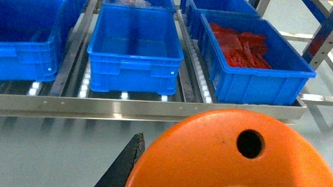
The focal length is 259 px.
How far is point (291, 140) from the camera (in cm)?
7.3
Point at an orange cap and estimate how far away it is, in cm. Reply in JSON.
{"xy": [233, 173], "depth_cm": 7.0}
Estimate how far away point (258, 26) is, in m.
1.247
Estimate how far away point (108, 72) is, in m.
0.890
